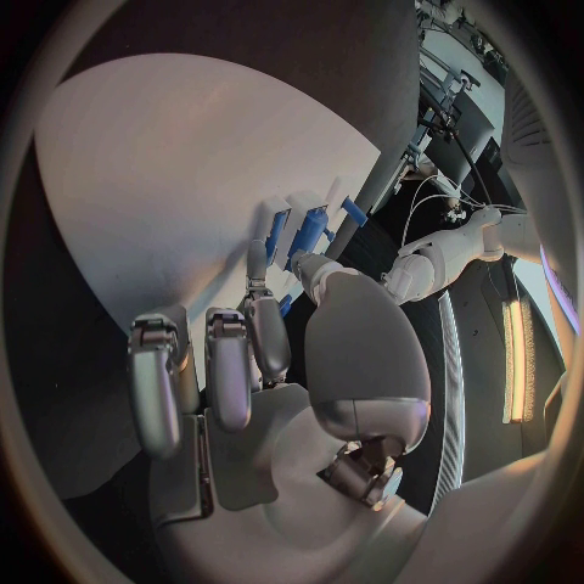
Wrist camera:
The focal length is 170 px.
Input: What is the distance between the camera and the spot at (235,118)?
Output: I'd estimate 0.058 m.
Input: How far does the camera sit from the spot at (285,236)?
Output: I'd say 0.146 m.
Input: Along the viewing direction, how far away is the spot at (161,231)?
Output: 0.064 m.
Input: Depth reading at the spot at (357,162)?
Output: About 0.190 m.
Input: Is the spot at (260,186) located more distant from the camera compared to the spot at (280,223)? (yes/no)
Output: No.
